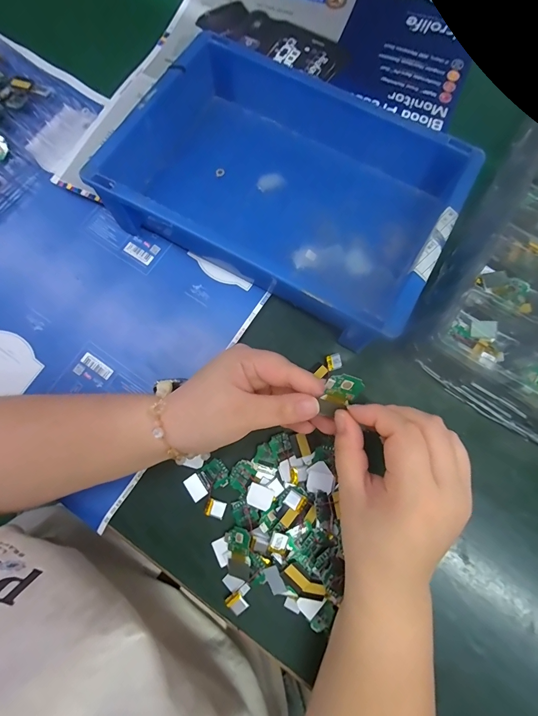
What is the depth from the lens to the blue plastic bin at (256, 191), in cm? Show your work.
Edge pixels: (125, 117), (433, 271)
Real size across the view ≈ 33.7 cm
Size in pixels = sqrt((433 - 125)^2 + (271 - 117)^2) = 344 px
Focal length ≈ 340 px
Depth = focal length * real size / size in pixels = 340 * 33.7 / 344 = 33.3 cm
